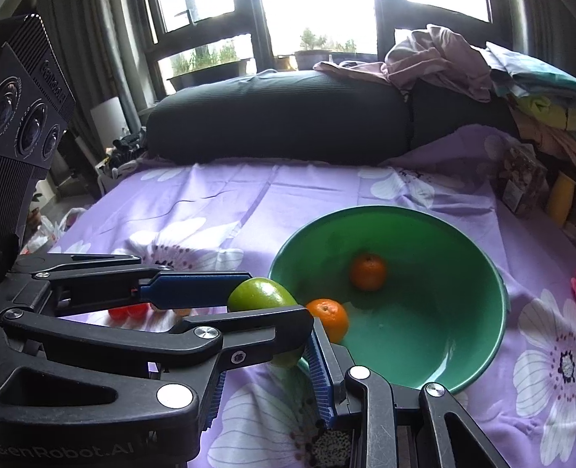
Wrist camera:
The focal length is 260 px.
How far back from the lens is the point at (234, 279)?
0.126 m.

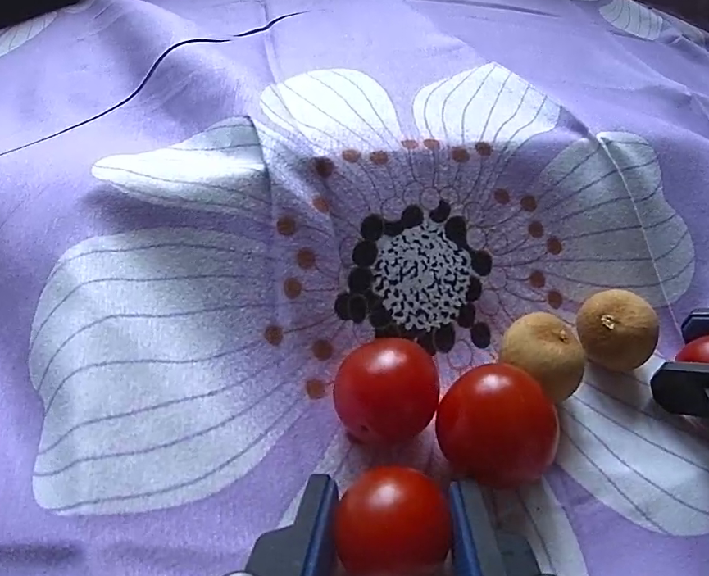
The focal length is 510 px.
How far back from the lens is the point at (259, 196)?
0.147 m.

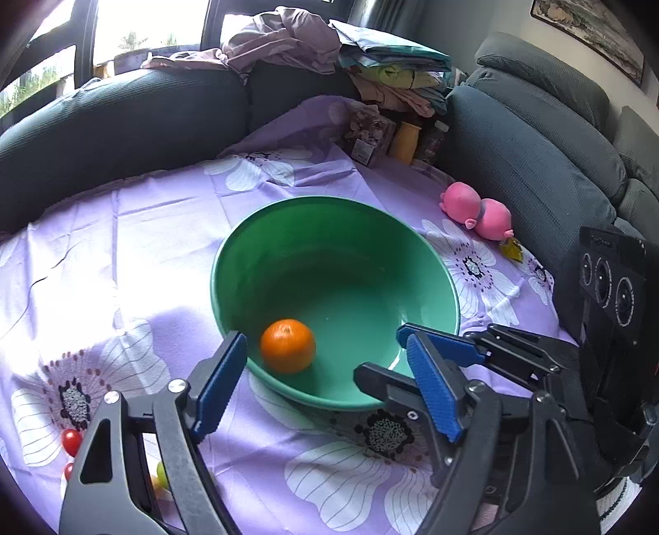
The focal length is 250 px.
How far back from the lens is the point at (265, 375)?
0.130 m.

